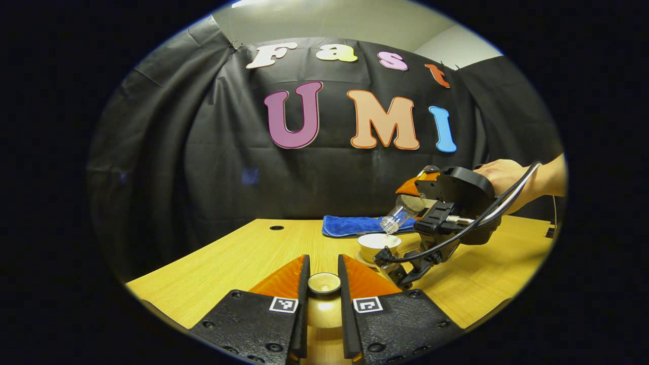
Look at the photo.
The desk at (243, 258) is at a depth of 11.2 inches.
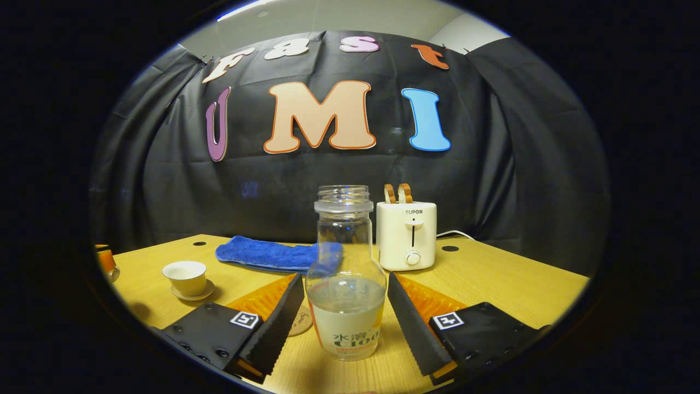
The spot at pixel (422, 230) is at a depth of 12.9 inches.
